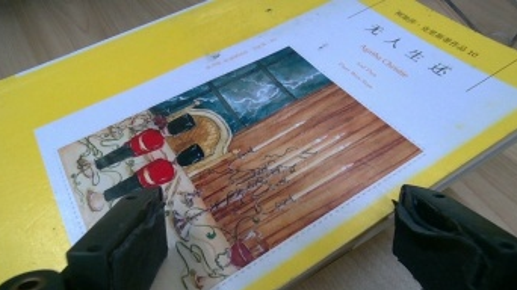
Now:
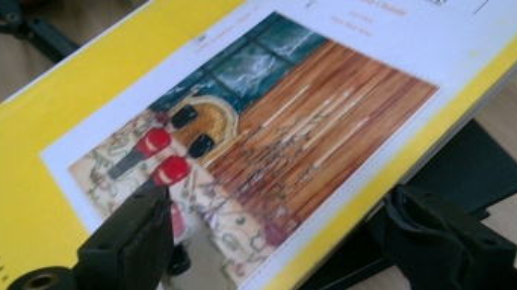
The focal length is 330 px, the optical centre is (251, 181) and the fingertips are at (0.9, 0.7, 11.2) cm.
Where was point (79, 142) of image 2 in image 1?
[75, 127]
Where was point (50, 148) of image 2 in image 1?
[46, 127]
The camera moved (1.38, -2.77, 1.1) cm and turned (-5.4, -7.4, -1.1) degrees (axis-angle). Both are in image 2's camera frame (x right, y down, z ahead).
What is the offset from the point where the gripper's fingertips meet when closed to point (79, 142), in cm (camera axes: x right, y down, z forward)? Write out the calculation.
In image 1: (75, 127)
Lens distortion: small
Without the rotation = (75, 127) rotated by (5.4, 7.4, 1.1) degrees = (125, 96)
Disparity in x = 125 - 79 = 46 px
Pixels from centre = 125 - 251 = -126 px
Depth = (focal length * move right - pixels from centre * move ahead) / disparity = (330 * 1.38 - (-126) * 1.1) / 46 = (455.4 - (-138.6)) / 46 = 594 / 46 = 12.9 cm
Right of the camera = (x - centre x) * depth / focal length = (79 - 251) * 12.9 / 330 = -6.7 cm
Down from the camera = (y - centre y) * depth / focal length = (142 - 181) * 12.9 / 330 = -1.5 cm
Offset = (right, down, depth) - fingertips = (-6.7, -1.5, 12.9) - (0.9, 0.7, 11.2) = (-7.6, -2.2, 1.7) cm
Between the fingers? no
